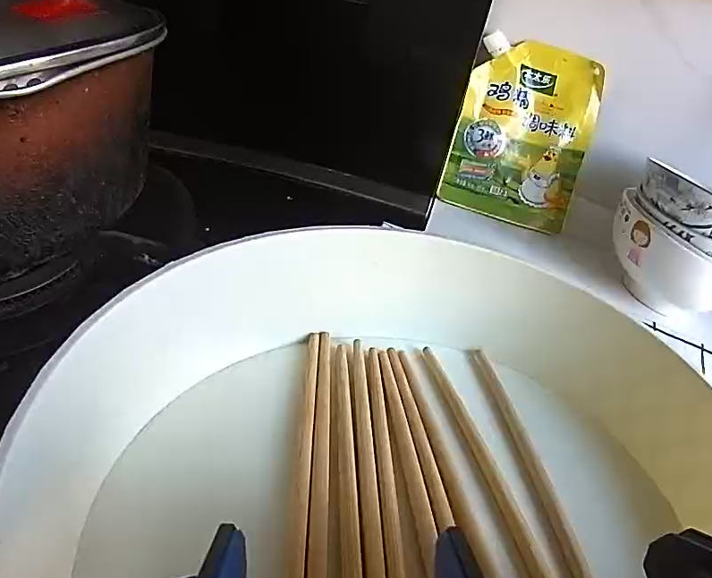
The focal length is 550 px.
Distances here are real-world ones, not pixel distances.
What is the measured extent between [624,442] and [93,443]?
0.801 feet

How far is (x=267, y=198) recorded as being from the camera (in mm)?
441

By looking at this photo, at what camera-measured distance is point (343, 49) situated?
1.391 feet

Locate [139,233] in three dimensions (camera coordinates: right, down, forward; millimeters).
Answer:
(-108, -31, 262)

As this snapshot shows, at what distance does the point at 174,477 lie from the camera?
184mm

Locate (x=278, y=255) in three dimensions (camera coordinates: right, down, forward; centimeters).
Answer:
(-3.2, -1.4, 22.8)

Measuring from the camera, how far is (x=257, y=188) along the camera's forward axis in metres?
0.452

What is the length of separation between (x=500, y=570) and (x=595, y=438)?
0.331 ft

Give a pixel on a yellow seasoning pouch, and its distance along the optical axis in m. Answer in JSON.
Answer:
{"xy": [526, 138], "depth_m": 0.480}

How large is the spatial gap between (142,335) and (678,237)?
0.391 metres

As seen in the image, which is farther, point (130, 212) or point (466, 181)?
point (466, 181)

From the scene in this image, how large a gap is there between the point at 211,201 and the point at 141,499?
0.288m

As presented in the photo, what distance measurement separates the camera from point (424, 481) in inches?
8.01

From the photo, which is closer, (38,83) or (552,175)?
(38,83)

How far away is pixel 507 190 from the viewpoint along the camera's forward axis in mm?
490

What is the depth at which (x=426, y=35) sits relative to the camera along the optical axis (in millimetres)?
404

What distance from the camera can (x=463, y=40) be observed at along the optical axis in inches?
15.69

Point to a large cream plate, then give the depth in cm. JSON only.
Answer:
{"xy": [56, 446], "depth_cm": 14.2}

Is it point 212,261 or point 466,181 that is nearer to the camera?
point 212,261
